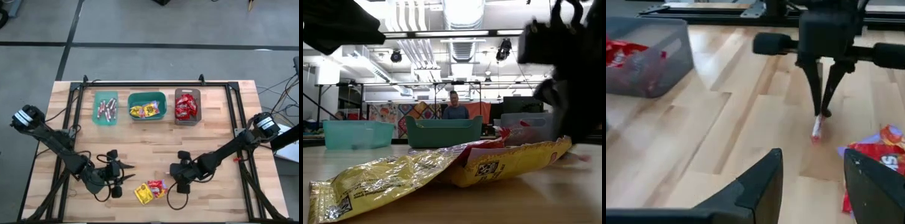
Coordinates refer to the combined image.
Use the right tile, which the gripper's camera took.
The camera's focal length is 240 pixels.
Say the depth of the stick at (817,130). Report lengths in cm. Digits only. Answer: 30.4
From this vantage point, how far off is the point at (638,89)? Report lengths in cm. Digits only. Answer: 41.5
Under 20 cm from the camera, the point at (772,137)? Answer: no
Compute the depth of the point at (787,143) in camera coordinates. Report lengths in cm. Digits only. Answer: 30.4
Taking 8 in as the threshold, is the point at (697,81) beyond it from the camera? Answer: yes
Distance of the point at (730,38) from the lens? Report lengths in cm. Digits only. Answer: 57.6
